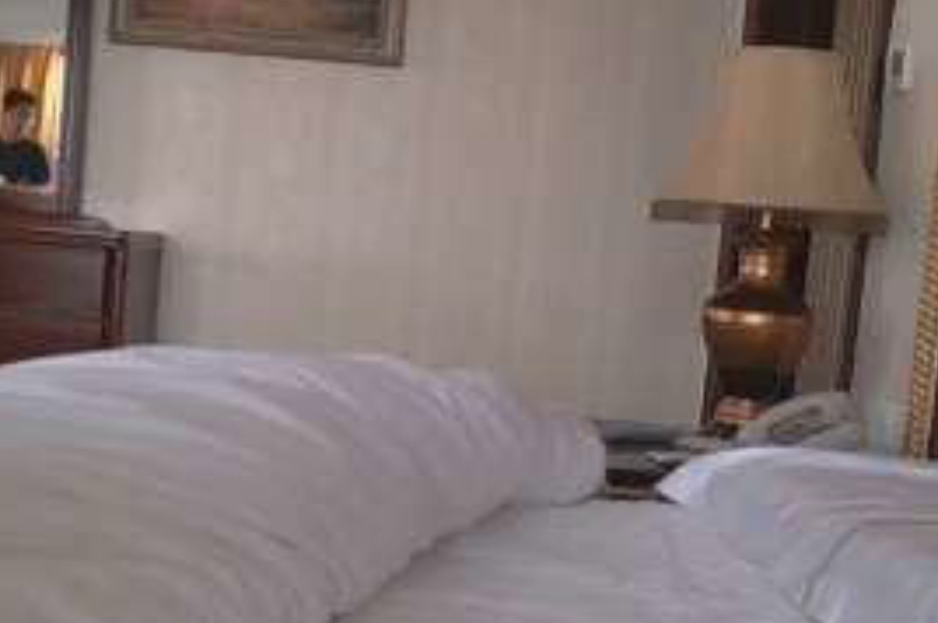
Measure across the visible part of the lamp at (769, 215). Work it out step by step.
Actual size ≈ 51.8 cm
Edge pixels: (723, 69), (808, 339)
Size in the image = √((808 - 723)² + (339 - 69)²) = 283 px
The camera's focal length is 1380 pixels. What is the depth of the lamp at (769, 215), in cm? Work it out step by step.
Depth = focal length × actual size / size in the image = 1380 × 51.8 / 283 = 252.6 cm
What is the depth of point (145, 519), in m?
0.88
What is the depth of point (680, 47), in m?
3.69
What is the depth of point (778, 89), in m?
2.40
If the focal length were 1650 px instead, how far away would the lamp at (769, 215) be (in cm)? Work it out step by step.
Depth = focal length × actual size / size in the image = 1650 × 51.8 / 283 = 302.0 cm
